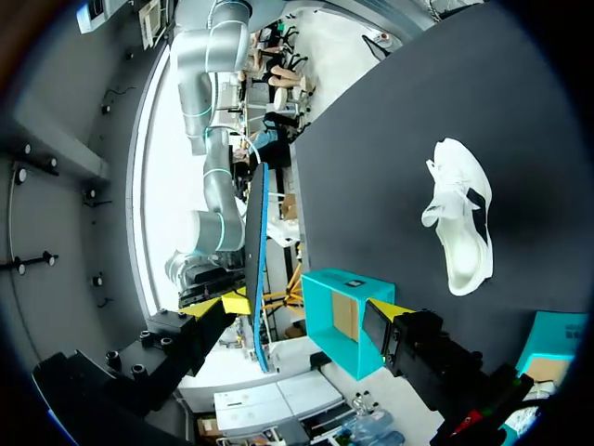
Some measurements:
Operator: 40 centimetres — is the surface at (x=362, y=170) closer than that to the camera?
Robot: No.
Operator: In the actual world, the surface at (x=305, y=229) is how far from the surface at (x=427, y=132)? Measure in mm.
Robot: Going straight from the surface at (x=305, y=229) to the surface at (x=427, y=132) covers 761 millimetres.
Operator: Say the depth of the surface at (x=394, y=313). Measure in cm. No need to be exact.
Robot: From the lens, the surface at (x=394, y=313) is about 8 centimetres away.
